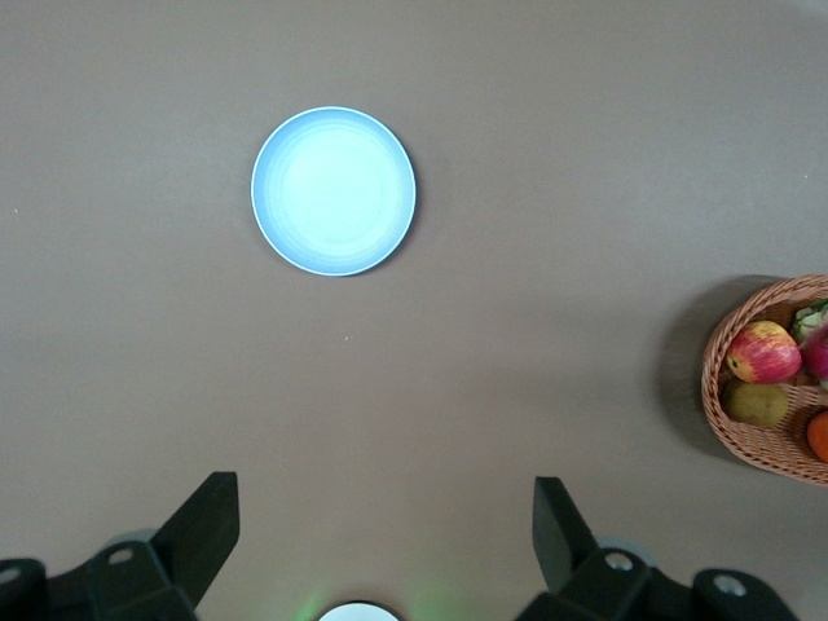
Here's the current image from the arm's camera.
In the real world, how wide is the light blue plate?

8.0 inches

